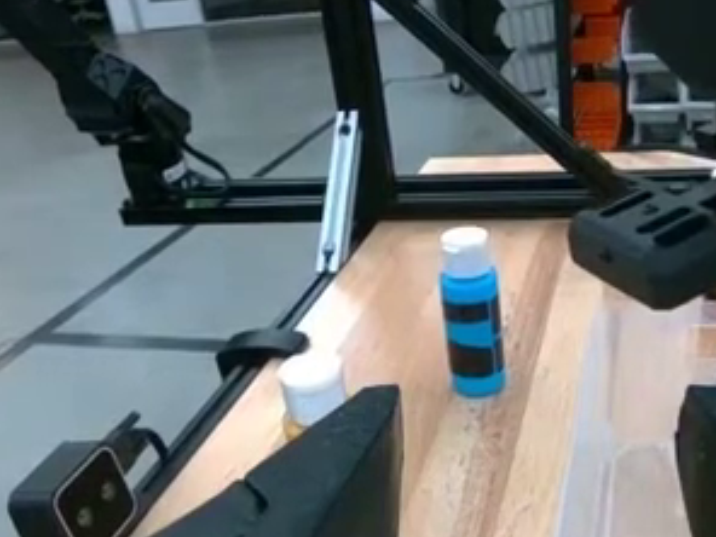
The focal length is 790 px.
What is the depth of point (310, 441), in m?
0.085
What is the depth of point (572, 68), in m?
2.723
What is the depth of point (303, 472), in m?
0.077
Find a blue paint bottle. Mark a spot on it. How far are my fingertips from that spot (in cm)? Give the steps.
Where the fingertips would meet: at (536, 413), depth ≈ 10.9 cm
Blue paint bottle: at (470, 279), depth ≈ 45.5 cm
Ahead = object depth − fingertip depth = 45.5 − 10.9 = 34.6 cm
Right of the fingertips ≈ -0.5 cm
Down from the fingertips ≈ -1.8 cm
Straight-line distance = √(ahead² + right² + down²) = √(34.6² + (-0.5)² + (-1.8)²) = 34.7 cm
